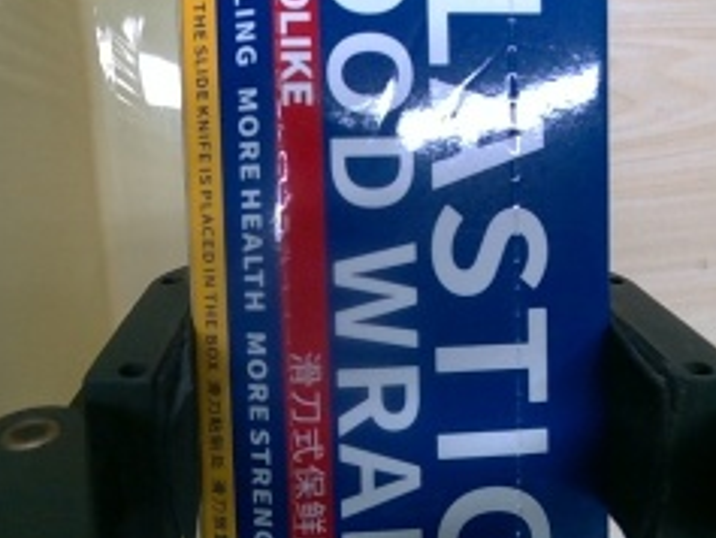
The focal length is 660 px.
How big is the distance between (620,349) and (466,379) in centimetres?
2.0

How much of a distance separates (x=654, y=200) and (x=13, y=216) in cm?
29.6

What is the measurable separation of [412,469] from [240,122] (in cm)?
4.8

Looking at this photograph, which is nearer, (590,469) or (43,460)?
(43,460)

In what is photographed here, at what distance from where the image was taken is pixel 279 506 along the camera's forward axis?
81 mm

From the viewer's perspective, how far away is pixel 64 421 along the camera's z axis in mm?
67

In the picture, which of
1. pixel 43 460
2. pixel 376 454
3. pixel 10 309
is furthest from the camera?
pixel 10 309

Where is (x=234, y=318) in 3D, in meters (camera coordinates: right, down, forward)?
(-0.015, 0.006, 0.080)

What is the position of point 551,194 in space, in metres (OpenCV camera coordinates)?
(0.024, -0.009, 0.084)

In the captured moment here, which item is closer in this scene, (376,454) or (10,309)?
(376,454)

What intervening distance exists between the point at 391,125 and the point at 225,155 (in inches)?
0.81

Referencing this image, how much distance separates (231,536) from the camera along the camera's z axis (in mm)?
81

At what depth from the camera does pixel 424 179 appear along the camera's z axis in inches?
3.20

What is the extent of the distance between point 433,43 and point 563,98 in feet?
0.06

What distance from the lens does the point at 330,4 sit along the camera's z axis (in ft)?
0.26

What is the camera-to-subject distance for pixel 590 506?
8.6 cm

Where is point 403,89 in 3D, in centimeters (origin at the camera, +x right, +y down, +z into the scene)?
(0.5, -2.2, 8.0)

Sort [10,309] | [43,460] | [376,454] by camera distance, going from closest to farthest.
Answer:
[43,460] → [376,454] → [10,309]

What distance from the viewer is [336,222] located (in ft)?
0.26

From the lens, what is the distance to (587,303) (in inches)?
3.36

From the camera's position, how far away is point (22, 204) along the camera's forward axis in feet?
0.68
